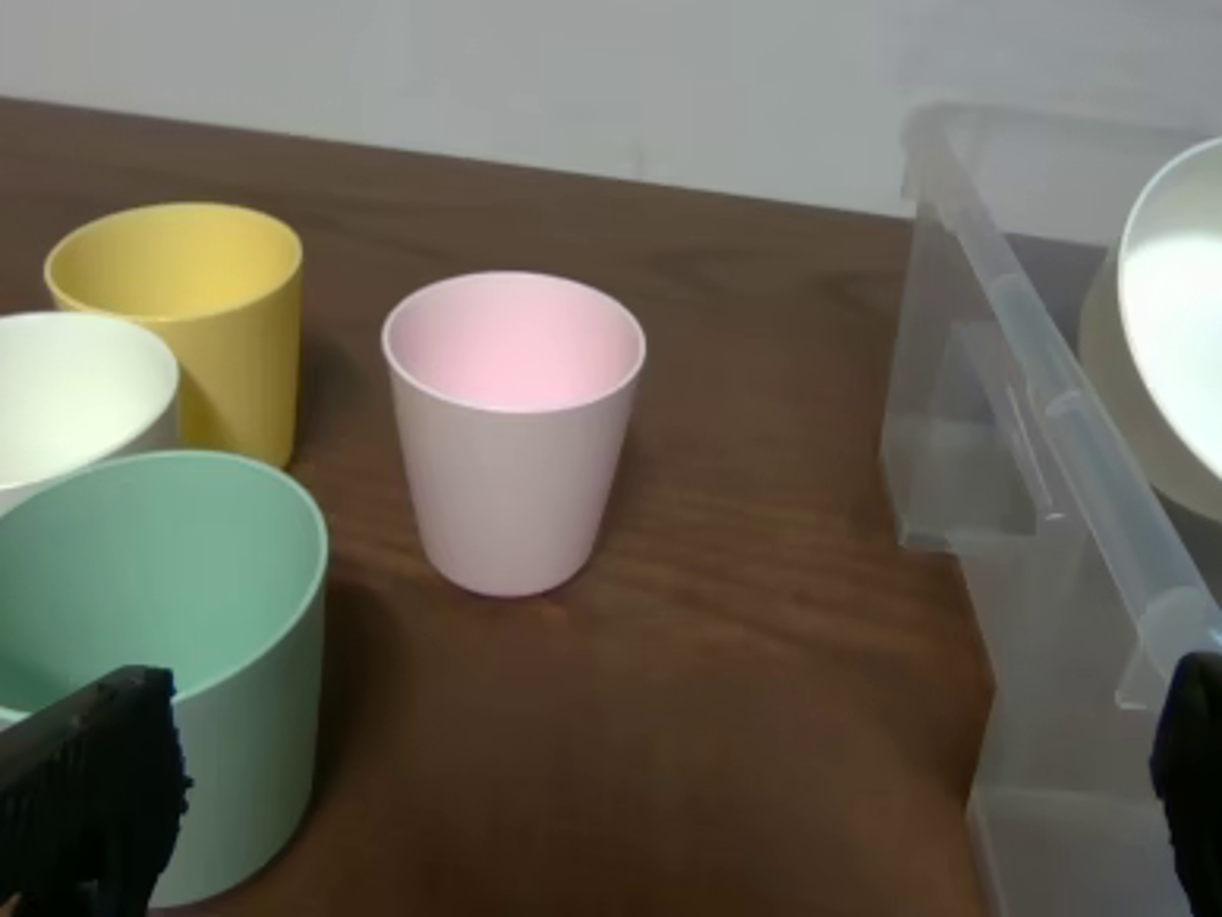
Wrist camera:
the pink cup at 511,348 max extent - 10 cm
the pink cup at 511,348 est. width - 7 cm
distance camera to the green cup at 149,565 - 25 cm
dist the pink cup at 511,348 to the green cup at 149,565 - 13 cm
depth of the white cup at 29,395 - 29 cm
